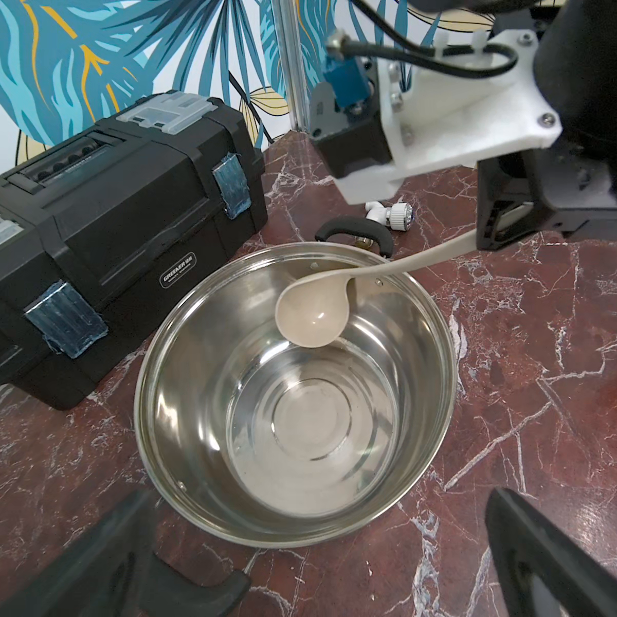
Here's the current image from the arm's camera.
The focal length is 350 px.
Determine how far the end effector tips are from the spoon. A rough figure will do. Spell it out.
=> Twenty-nine centimetres
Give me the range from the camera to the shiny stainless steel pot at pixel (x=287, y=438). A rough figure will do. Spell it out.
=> Thirty-seven centimetres
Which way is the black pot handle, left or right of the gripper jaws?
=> Right
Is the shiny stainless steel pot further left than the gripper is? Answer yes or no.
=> Yes
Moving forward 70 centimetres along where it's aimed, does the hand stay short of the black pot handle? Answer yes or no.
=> No
